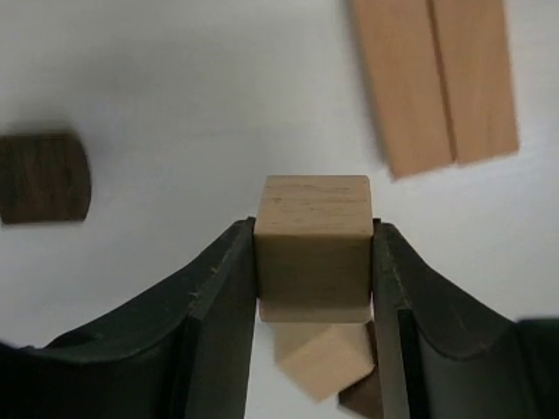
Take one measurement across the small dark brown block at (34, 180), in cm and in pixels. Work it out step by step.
True size ≈ 3.3 cm
Endpoints: (30, 132), (39, 223)
Size in pixels = √((39 - 30)² + (223 - 132)²) = 91 px
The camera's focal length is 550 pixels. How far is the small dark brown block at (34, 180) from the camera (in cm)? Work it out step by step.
Depth = focal length · true size / size in pixels = 550 · 3.3 / 91 = 19.9 cm
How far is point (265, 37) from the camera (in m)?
0.19
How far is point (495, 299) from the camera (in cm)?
25.0
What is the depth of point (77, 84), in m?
0.20
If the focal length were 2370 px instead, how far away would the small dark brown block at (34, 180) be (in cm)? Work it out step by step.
Depth = focal length · true size / size in pixels = 2370 · 3.3 / 91 = 85.9 cm
